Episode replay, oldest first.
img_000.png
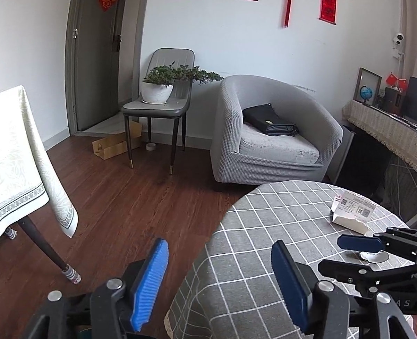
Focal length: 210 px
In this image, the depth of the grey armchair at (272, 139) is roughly 3.8 ft.
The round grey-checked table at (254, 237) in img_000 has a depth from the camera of 0.9 ft.
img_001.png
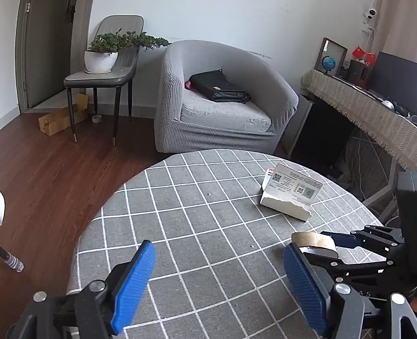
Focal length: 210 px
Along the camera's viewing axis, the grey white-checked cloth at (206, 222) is 0.8 ft out.
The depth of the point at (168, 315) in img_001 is 0.5 ft.
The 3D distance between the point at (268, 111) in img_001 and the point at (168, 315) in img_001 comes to 3.7 ft.
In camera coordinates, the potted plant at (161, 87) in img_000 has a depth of 4.2 ft.
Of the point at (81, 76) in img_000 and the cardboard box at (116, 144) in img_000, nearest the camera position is the cardboard box at (116, 144) in img_000.
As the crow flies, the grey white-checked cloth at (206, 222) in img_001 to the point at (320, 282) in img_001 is 0.6 ft.
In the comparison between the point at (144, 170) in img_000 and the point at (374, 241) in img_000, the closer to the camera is the point at (374, 241) in img_000.
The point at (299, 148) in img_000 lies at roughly 3.6 ft from the camera.
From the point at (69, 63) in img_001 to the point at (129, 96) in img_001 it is 5.1 ft.
